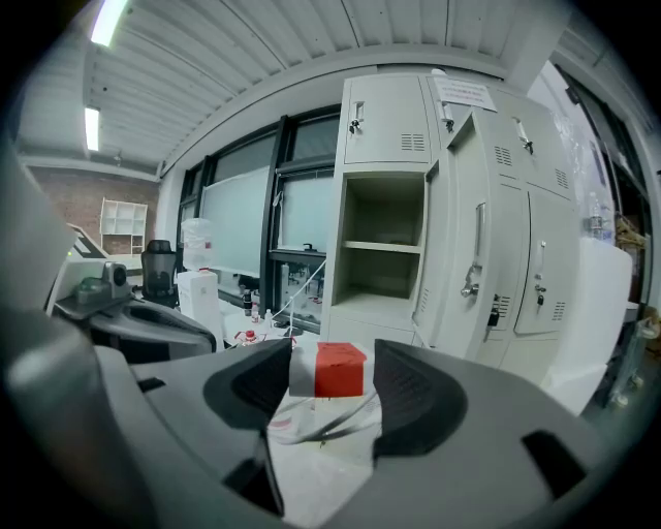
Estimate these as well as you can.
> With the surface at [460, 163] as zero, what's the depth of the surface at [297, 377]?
-13.2 cm
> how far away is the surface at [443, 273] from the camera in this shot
25.7 cm
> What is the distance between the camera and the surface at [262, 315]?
149.8 cm
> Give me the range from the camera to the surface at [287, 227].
147.4 cm
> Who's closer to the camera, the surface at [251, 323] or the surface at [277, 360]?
the surface at [277, 360]
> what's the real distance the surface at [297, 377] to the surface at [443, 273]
29.3 cm
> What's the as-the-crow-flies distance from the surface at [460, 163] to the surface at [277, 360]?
38.3 cm
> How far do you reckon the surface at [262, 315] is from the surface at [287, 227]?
93.4 cm
